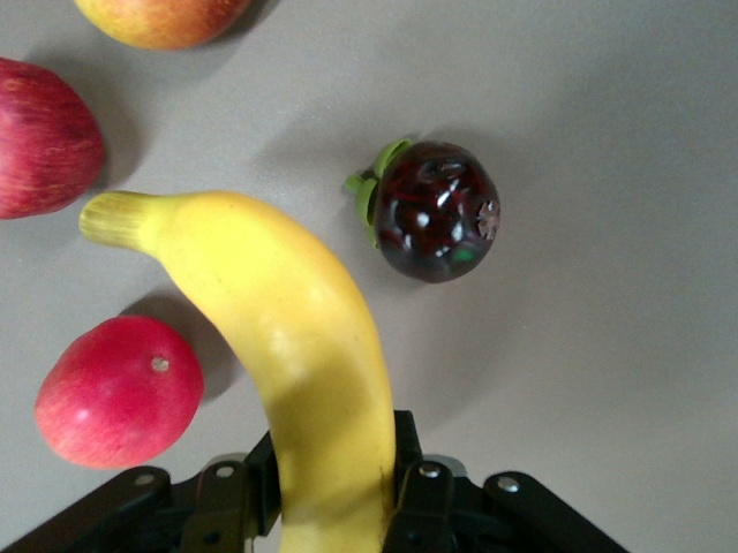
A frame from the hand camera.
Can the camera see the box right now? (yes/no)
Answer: No.
Where in the image do you see a banana, and how far from the camera (in centimetres)?
Answer: (x=278, y=324), 11.2 centimeters
